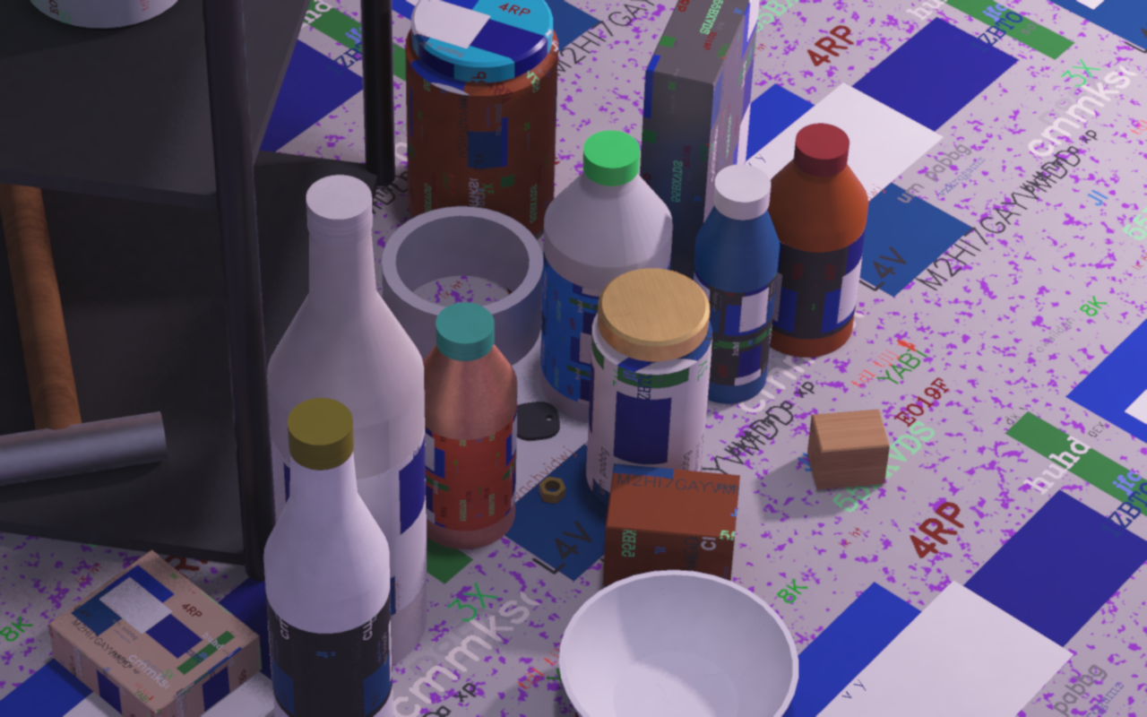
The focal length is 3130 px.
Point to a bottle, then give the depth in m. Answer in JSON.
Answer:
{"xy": [327, 579], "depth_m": 1.474}

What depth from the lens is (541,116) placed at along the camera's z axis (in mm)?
1789

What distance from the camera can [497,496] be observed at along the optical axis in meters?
1.667

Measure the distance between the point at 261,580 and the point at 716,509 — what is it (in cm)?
24.6

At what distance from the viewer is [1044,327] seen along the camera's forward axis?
5.963 ft

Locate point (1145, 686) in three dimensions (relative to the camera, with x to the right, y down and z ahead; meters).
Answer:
(0.299, 0.171, 1.632)

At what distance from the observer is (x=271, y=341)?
1.781 m

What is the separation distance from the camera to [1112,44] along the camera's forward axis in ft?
6.561

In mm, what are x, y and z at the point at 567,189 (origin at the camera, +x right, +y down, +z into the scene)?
(-3, -91, 1682)

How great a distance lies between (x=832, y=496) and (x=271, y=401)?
1.175ft

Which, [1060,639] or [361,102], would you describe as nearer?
[1060,639]

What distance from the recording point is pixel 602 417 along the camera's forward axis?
1661 millimetres

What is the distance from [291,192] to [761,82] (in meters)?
0.311

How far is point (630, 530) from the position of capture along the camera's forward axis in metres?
1.637

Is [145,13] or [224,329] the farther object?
[224,329]

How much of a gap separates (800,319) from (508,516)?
0.701ft

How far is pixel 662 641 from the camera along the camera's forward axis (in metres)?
1.636

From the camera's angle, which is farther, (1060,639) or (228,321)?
(1060,639)
